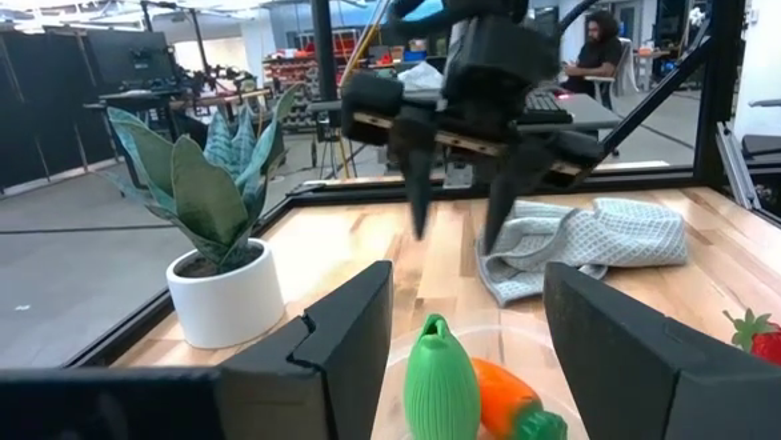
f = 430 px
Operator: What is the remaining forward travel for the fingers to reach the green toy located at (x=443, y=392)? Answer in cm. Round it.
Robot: 9 cm
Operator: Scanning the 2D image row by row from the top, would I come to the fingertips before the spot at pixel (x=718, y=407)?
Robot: yes
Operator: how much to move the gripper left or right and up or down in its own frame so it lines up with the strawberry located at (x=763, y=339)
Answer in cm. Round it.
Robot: right: 25 cm; down: 16 cm
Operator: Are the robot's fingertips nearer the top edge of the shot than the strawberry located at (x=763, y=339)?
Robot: yes
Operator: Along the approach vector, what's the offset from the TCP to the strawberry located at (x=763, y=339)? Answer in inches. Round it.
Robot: 7 in
